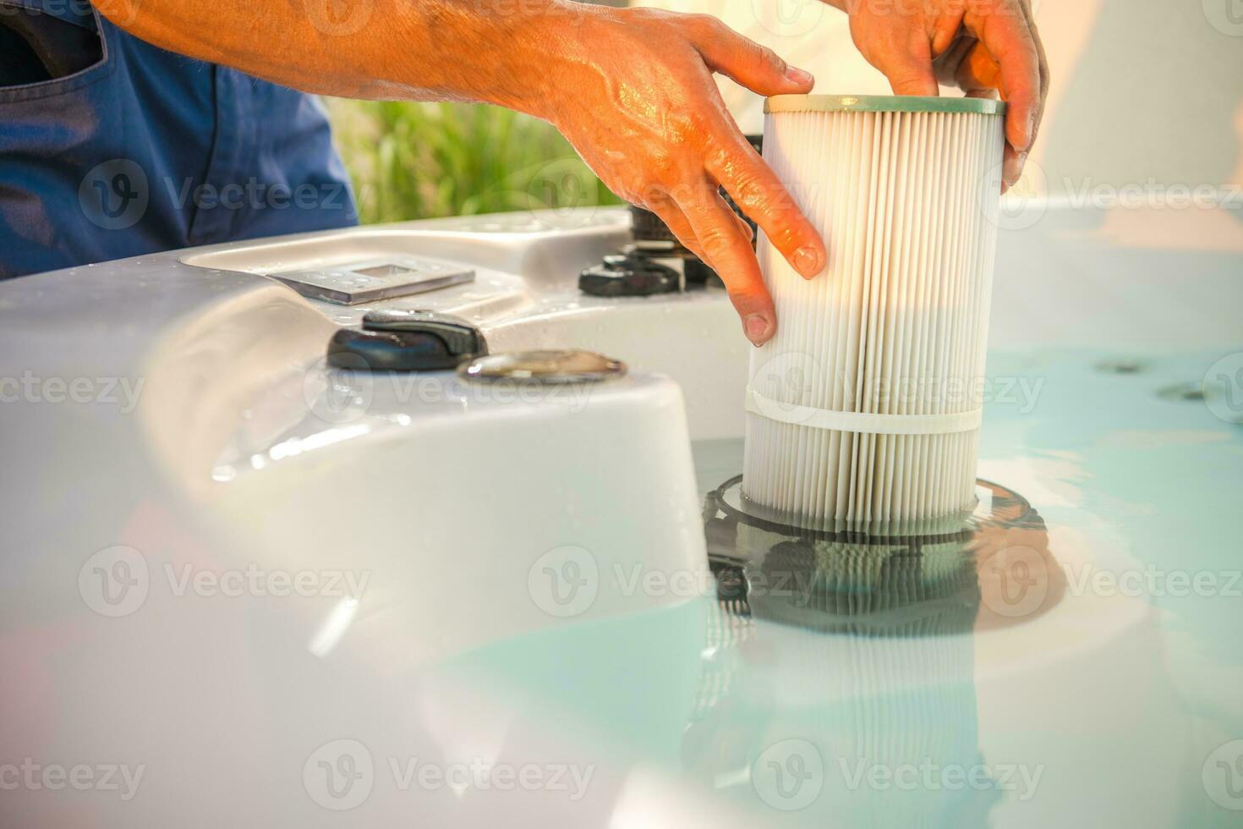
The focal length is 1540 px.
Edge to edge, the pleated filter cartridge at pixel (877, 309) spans 12.1 cm.
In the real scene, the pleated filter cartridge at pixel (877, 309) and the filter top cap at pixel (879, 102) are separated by 11.3 cm, point to point.
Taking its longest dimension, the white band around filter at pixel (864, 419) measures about 13.1 cm.
